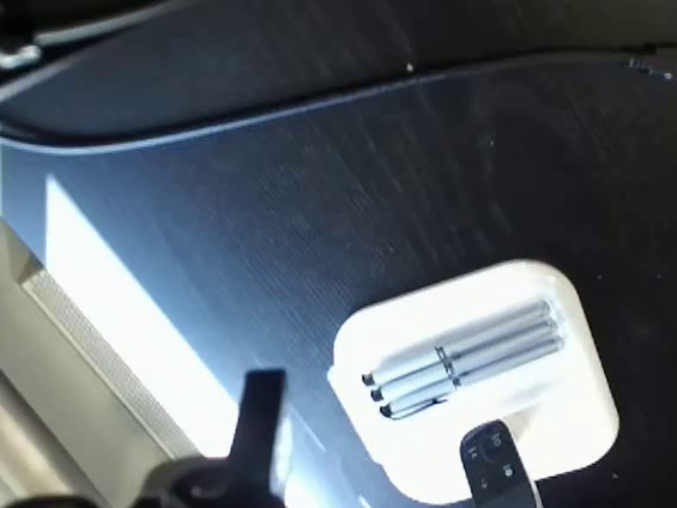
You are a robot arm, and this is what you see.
Looking at this photo, what's the depth of the surface at (506, 379), in centimeters? Round it.
61 cm
How far is the surface at (604, 279) from where the picture was taken, in centimeters? Round it.
59 cm
Estimate how far from the lens the surface at (225, 205) is. Answer in centimeters. Round it.
60 cm
Say how far the surface at (663, 120) is from the surface at (225, 205). Answer in centimeters. Round it.
29 cm
36 cm: is the surface at (663, 120) farther than that from the camera? Yes or no?
yes
How far off is the surface at (186, 88) from the surface at (569, 42), in centimeters? Round it.
24 cm
